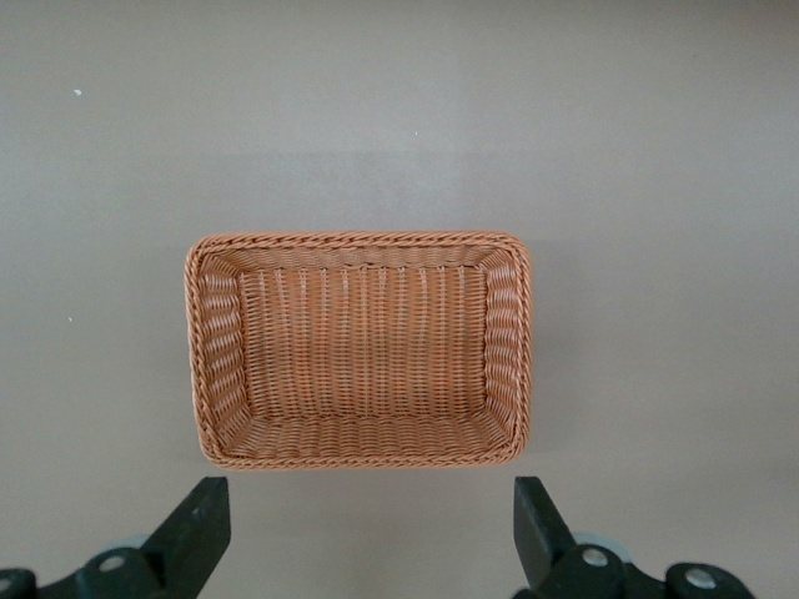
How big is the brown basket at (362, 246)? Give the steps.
Real size: about 33.9 cm
Edge pixels: (190, 350), (531, 350)
Size in pixels = 531 - 190 = 341 px
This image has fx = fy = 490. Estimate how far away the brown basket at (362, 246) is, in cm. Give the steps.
Depth = focal length * real size / size in pixels = 490 * 33.9 / 341 = 48.7 cm
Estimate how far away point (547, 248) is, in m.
0.540
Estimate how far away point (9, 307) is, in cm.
53.0
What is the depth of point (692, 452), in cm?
57.6
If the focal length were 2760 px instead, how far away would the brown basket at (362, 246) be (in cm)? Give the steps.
Depth = focal length * real size / size in pixels = 2760 * 33.9 / 341 = 274.4 cm
